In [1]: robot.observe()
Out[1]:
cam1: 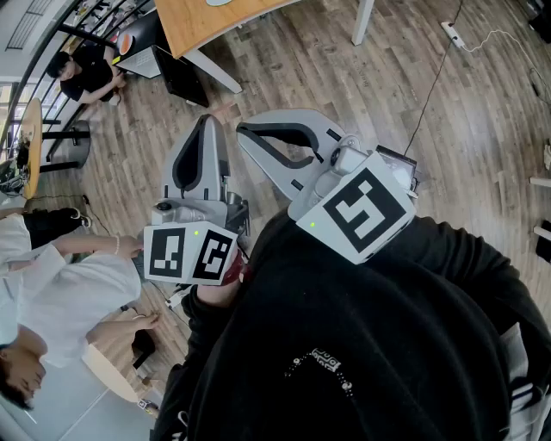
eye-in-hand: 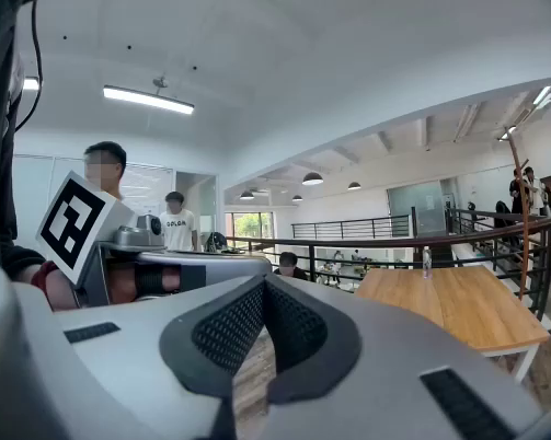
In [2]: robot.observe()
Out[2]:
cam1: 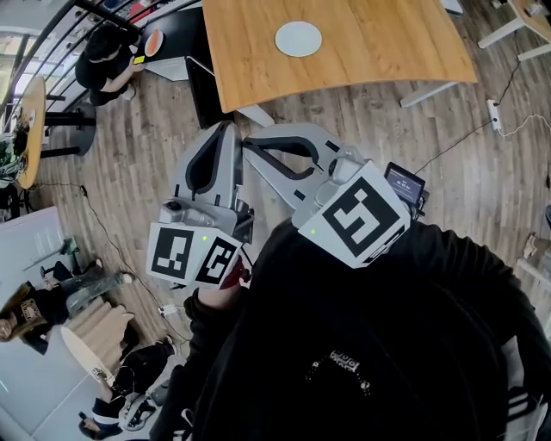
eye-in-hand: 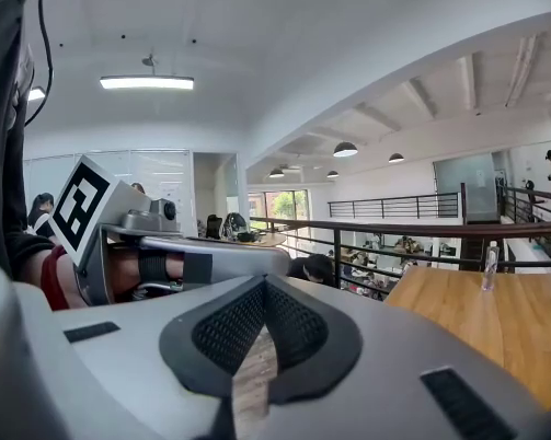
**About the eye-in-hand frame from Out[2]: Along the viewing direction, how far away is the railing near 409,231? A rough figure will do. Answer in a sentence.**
It's 1.0m away.

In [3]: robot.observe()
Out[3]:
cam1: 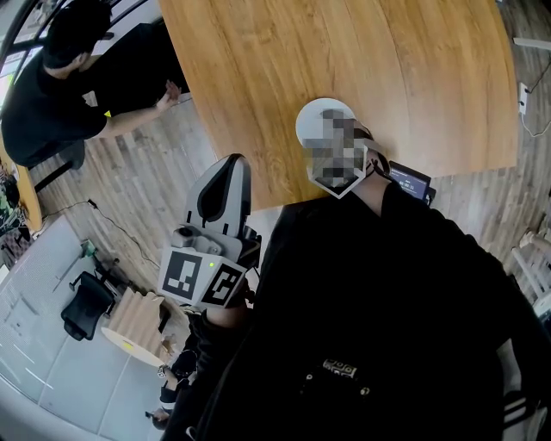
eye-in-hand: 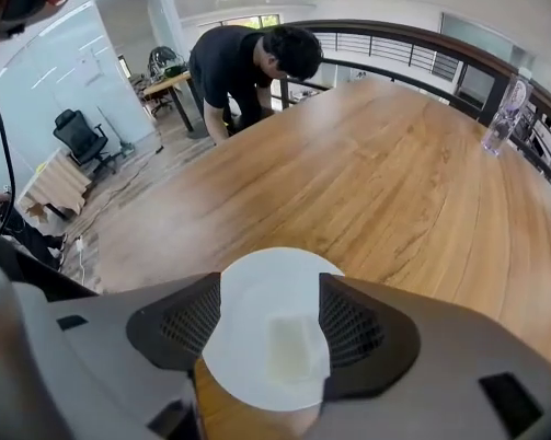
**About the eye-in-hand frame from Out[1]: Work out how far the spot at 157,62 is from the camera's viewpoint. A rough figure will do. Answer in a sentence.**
I'd estimate 1.3m.

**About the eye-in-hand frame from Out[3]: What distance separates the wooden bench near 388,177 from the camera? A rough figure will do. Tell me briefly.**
Roughly 0.2m from the viewpoint.

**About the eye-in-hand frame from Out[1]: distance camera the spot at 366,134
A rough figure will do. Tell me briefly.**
1.4m.

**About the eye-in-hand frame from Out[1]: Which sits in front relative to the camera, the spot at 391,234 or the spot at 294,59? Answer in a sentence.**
The spot at 294,59 is in front.

